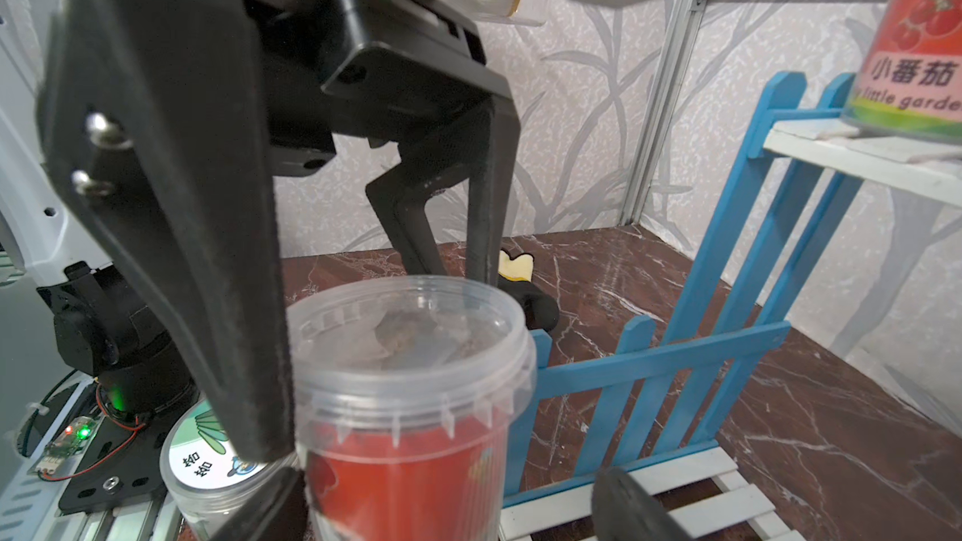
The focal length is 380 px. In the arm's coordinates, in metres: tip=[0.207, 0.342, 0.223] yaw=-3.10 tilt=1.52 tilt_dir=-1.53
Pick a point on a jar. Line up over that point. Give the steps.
Jar: at (410, 452)
Where the gripper would land: (450, 483)
Offset right in the picture: about -0.009 m
Offset up in the picture: about -0.010 m (measured parallel to the ground, though from here the point appears above the landing spot)
Picture right, in the arm's axes = (cos(yaw), sin(yaw)) = (cos(-3.10), sin(-3.10)) = (-0.999, -0.042)
Picture up, in the arm's axes = (-sin(yaw), cos(yaw)) = (0.042, -0.999)
Move = offset right * picture right + offset up * picture up = -0.009 * (-0.999, -0.042) + (-0.010) * (0.042, -0.999) = (0.009, 0.010) m
Target = tip + move = (0.207, 0.342) + (0.009, 0.010) = (0.216, 0.352) m
Length of the move = sqrt(0.009^2 + 0.010^2) = 0.013 m
Already lined up (within 0.02 m)? 0.013 < 0.02, so yes
